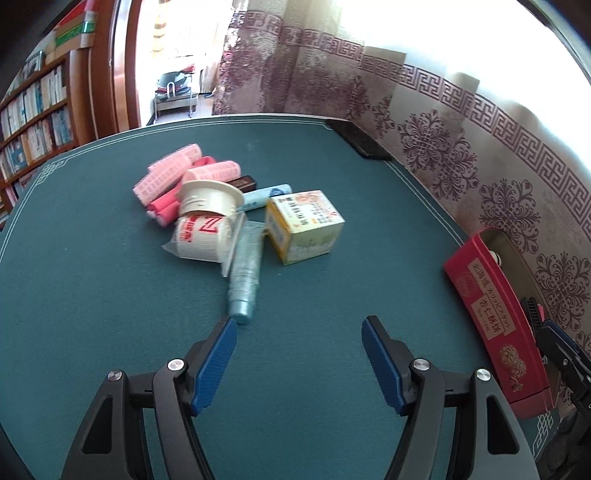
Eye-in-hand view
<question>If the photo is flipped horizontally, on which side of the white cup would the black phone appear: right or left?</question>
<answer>Left</answer>
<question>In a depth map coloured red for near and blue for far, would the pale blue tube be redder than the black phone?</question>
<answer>Yes</answer>
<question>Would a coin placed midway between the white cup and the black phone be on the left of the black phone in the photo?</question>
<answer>Yes</answer>
